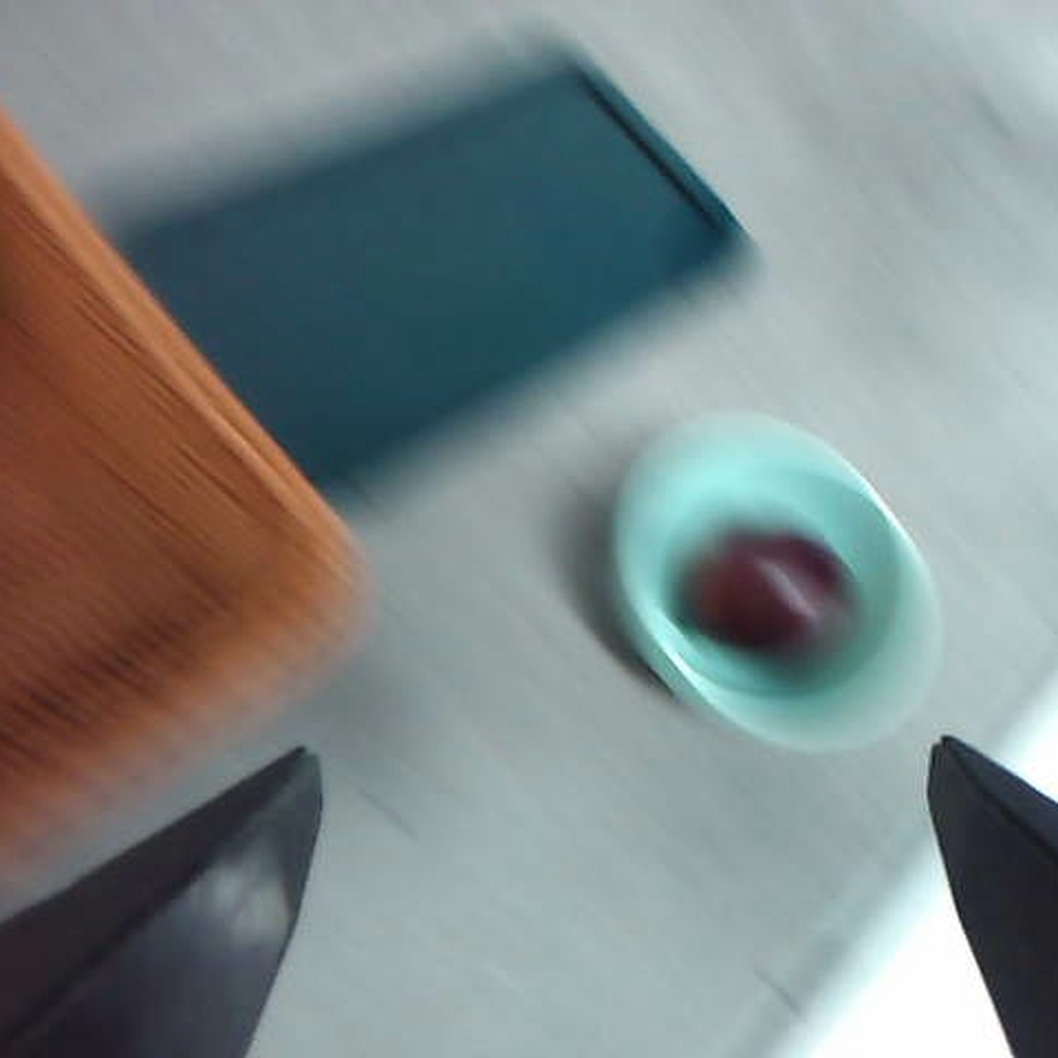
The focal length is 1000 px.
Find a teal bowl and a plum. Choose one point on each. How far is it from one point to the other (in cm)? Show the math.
Teal bowl: pixel (728, 472), depth ≈ 41.9 cm
Plum: pixel (772, 594), depth ≈ 38.5 cm
Offset across the image ≈ 5.1 cm
Depth offset = 41.9 − 38.5 = 3.4 cm
Total distance = √(offset across the image² + depth offset²) = √(5.1² + 3.4²) = 6.1 cm
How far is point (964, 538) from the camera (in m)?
0.48
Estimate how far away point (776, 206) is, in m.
0.54
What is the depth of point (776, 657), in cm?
39.7
